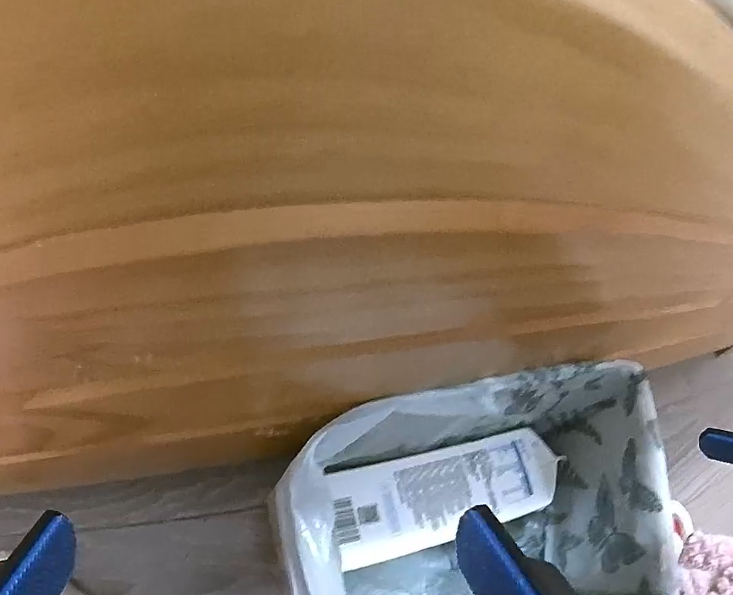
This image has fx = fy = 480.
- pixel <559, 452> camera distance: 41.5 centimetres
- pixel <93, 499> depth value: 35.0 centimetres
- closest to lens, pixel <613, 310> or pixel <290, 174>: Pixel <290, 174>
- pixel <584, 280> z distance from camera: 19.6 centimetres
- distance from camera to pixel <48, 566>: 7.4 centimetres
- pixel <503, 419> camera depth: 33.6 centimetres
